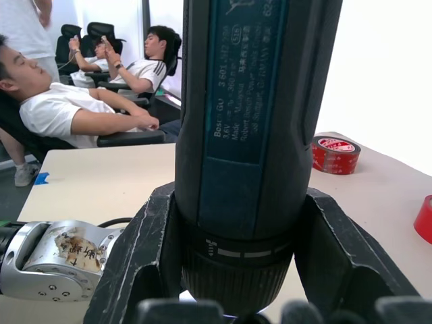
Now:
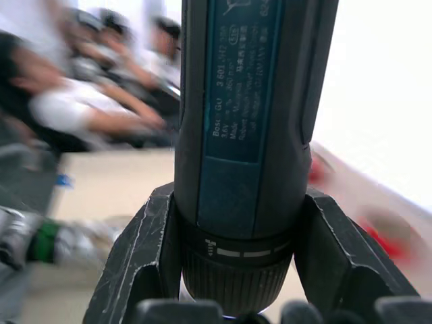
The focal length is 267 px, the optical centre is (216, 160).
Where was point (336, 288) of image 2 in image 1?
on the gripper
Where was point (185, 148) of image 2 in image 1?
on the gripper
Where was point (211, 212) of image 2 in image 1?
on the gripper
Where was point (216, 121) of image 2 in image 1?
moved
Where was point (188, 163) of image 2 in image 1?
on the gripper
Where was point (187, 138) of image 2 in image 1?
on the gripper
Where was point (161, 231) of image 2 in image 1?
on the gripper
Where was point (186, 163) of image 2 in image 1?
on the gripper
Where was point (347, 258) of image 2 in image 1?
on the gripper
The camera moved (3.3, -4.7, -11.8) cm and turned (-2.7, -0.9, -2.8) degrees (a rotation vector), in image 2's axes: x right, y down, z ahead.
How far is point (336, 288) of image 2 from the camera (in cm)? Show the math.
Same point in image 1: it moves with the camera, so can't triangulate
Depth ≈ 6.1 cm
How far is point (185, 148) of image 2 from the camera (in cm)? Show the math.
Same point in image 1: it moves with the camera, so can't triangulate
Depth ≈ 6.5 cm
